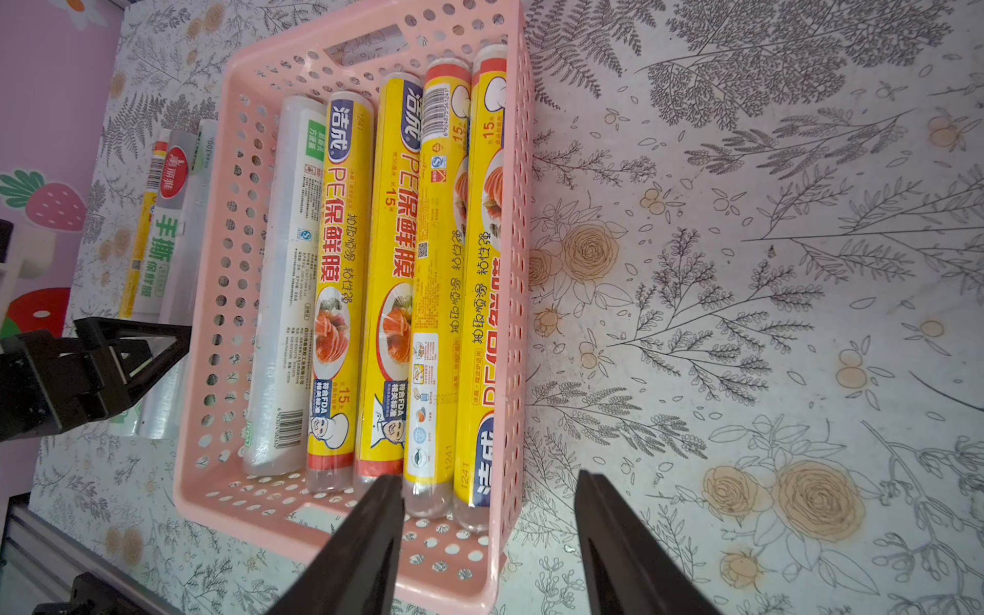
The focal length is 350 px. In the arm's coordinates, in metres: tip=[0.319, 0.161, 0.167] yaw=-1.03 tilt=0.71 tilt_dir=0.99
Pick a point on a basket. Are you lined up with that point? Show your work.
Basket: pixel (312, 60)
Spot straight below the gripper: (565, 418)
Offset right in the picture ≈ -0.181 m
Offset up in the picture ≈ 0.256 m
Picture right, in the arm's axes = (cos(yaw), sin(yaw)) = (cos(-1.03), sin(-1.03)) = (0.515, -0.857)
Picture up, in the arm's axes = (-sin(yaw), cos(yaw)) = (0.857, 0.515)
Move = offset right × picture right + offset up × picture up = -0.181 × (0.515, -0.857) + 0.256 × (0.857, 0.515) = (0.126, 0.287) m
Goal = tip + move = (0.319, 0.161) + (0.126, 0.287) = (0.445, 0.448) m
Length of the move = √(0.126² + 0.287²) = 0.313 m
Lined up (within 0.02 m)? 0.313 ≥ 0.02, so no
